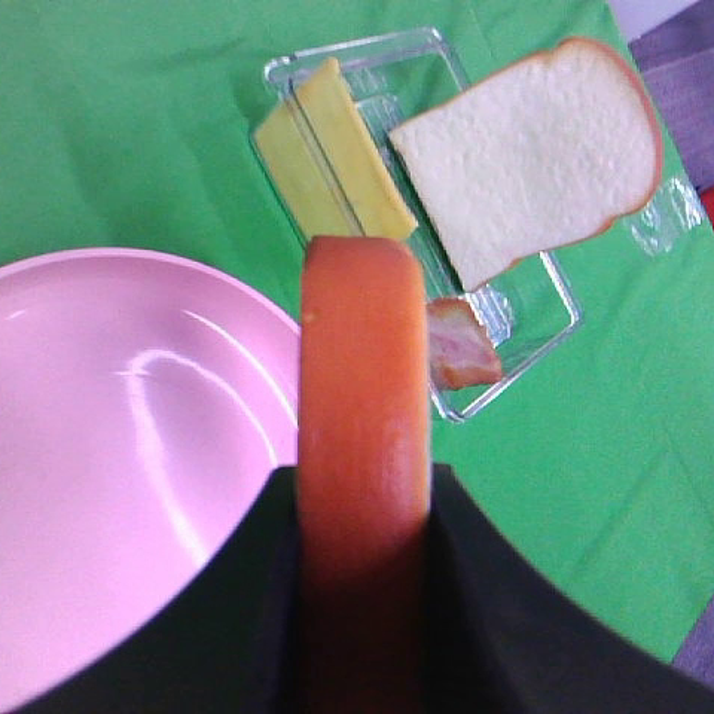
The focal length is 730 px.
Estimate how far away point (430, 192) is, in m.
0.433
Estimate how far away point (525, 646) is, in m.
0.069
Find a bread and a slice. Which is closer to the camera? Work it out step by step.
Bread: at (525, 164), depth ~ 40.1 cm
Slice: at (363, 476), depth ~ 10.0 cm
Comparison: 10.0 < 40.1
Closer to the camera: slice
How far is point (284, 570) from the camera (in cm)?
9.2
